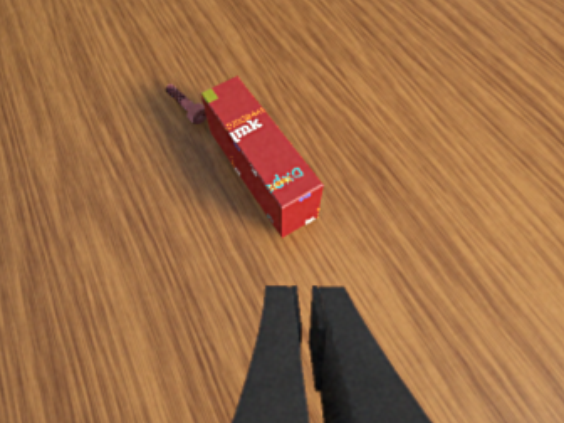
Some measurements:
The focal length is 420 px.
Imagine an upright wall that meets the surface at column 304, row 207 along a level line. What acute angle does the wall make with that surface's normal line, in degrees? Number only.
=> 90
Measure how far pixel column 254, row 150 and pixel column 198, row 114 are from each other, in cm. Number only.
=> 8.0
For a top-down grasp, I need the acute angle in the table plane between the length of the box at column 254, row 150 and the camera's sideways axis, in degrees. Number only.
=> 58
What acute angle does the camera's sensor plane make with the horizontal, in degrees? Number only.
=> 25
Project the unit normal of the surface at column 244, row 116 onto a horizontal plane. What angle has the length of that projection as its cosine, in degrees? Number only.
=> 90
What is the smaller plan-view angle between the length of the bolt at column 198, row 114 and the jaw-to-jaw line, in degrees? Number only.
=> 46
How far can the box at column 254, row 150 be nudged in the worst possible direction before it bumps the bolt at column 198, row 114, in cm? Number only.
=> 1.2
